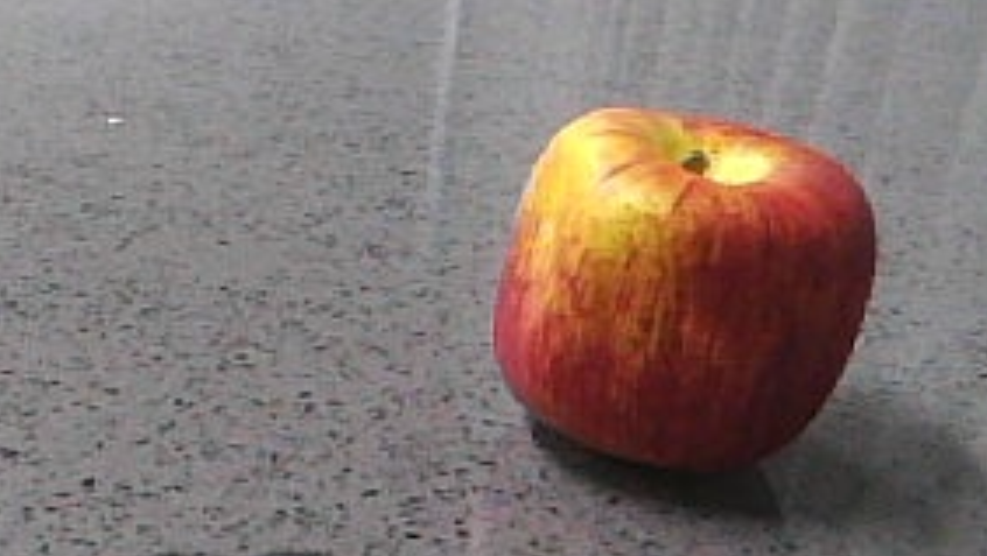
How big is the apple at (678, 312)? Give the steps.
Real size ≈ 7.5 cm
Endpoints: (641, 463), (726, 120)
Size in pixels = sqrt((726 - 641)^2 + (463 - 120)^2) = 353 px
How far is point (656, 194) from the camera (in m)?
0.324
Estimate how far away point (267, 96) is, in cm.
54.7
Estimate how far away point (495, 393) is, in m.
0.378
